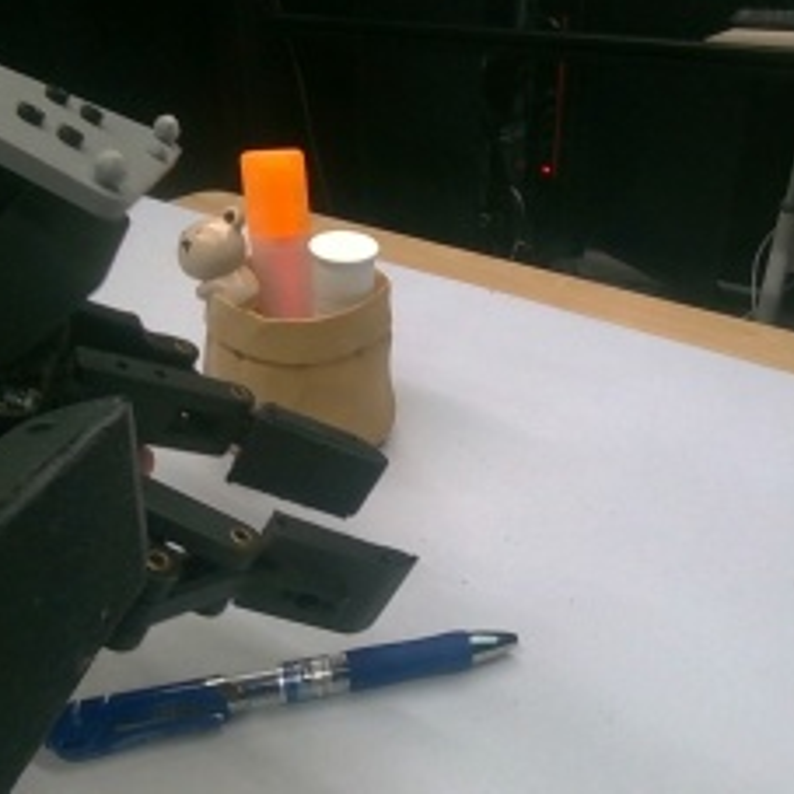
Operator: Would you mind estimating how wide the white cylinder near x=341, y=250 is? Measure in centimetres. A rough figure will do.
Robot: Something like 2 cm.
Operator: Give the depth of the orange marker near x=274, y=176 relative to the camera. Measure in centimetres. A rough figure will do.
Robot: I'd estimate 31 cm.
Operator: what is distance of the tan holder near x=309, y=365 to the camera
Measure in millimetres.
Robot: Around 290 mm.
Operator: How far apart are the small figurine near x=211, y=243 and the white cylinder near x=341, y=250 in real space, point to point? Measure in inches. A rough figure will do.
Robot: Close to 2 in.
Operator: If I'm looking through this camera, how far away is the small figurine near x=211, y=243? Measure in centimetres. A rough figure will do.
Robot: 29 cm, roughly.
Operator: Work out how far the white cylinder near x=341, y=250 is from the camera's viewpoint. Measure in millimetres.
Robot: 290 mm or so.
